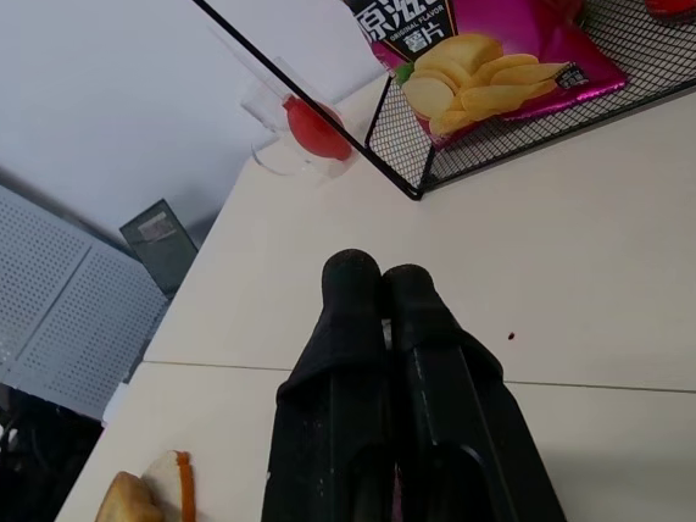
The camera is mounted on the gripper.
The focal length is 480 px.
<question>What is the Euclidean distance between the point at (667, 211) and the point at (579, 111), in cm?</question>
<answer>about 9.9 centimetres</answer>
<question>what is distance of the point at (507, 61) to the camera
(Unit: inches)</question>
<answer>about 11.3 inches</answer>
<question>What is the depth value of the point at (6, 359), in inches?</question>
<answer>about 50.7 inches</answer>
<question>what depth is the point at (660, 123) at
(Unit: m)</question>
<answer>about 0.261 metres</answer>
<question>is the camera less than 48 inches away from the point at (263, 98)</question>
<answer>yes</answer>
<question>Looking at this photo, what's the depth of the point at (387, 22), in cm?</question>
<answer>about 29.4 centimetres</answer>
